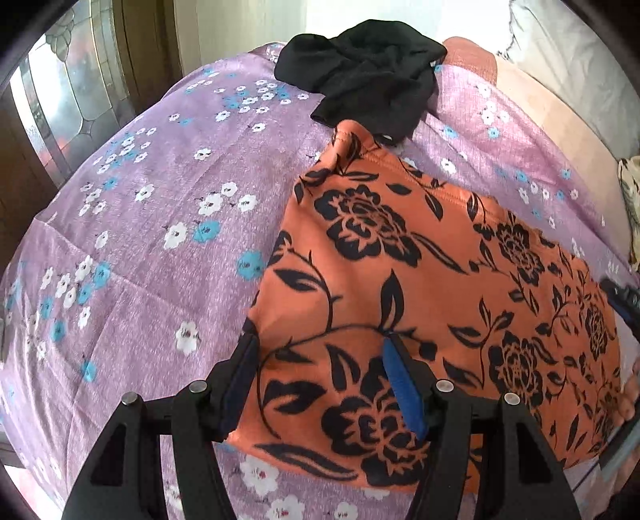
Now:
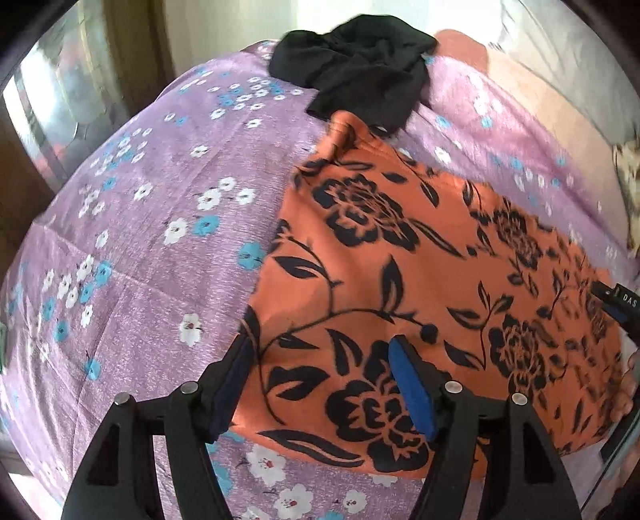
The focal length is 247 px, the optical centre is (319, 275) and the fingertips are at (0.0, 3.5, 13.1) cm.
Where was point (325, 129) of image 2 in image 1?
[330, 136]
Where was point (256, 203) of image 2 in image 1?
[257, 210]
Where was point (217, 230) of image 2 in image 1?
[217, 237]
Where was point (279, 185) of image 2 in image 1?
[282, 193]
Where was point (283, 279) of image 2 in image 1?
[282, 292]
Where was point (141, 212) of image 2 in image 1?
[142, 214]
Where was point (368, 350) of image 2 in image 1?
[366, 367]
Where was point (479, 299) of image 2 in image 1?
[479, 316]
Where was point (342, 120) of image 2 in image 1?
[347, 129]
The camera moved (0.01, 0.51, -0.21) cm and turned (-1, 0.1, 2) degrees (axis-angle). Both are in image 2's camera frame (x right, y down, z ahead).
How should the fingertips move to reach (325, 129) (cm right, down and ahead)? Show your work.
Same point in image 1: (330, 136)
Lens distortion: too large to triangulate
Depth ~ 26.1 cm
Right of the camera ~ 0.7 cm
Down from the camera ~ -17.8 cm
From the fingertips = (right, down, depth) - fingertips = (0.7, -17.8, 26.1) - (0.0, 3.5, 13.1) = (0.7, -21.3, 13.0) cm
Between the fingers? no
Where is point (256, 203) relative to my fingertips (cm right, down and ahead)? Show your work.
Same point in image 1: (257, 210)
Lens distortion: small
With the camera's turn undone = (257, 210) rotated by (1, -0.1, -2) degrees = (254, 208)
Parallax in y = 208 - 203 = 5 px, too small to triangulate
Depth ~ 19.7 cm
Right of the camera ~ -5.3 cm
Down from the camera ~ -6.1 cm
From the fingertips = (right, down, depth) - fingertips = (-5.3, -6.1, 19.7) - (0.0, 3.5, 13.1) = (-5.3, -9.6, 6.6) cm
Between the fingers? no
